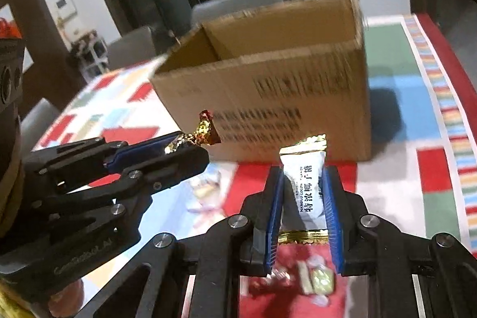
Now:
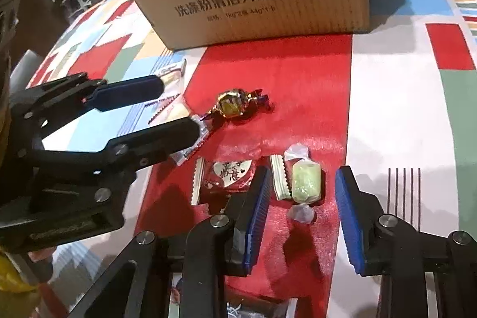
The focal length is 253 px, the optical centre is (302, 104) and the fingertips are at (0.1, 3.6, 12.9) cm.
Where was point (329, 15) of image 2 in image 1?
[339, 153]
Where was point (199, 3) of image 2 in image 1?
[234, 136]
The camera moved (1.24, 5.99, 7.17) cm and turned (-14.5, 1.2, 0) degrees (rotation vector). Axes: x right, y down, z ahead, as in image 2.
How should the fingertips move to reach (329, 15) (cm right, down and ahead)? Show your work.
In image 1: (339, 153)
Lens distortion: too large to triangulate
Depth by eye ≈ 20.8 cm
Right of the camera ≈ 2.3 cm
Down from the camera ≈ -7.7 cm
Offset = (right, down, depth) − fingertips = (2.3, -7.7, 20.8) − (0.1, 3.6, 12.9) = (2.2, -11.3, 7.9) cm
Between the fingers? no
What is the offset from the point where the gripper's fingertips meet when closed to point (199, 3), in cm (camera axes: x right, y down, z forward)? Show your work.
In image 1: (234, 136)
Lens distortion: too large to triangulate
Depth by eye ≈ 21.1 cm
Right of the camera ≈ -9.8 cm
Down from the camera ≈ -9.6 cm
Offset = (right, down, depth) − fingertips = (-9.8, -9.6, 21.1) − (0.1, 3.6, 12.9) = (-9.9, -13.2, 8.2) cm
Between the fingers? no
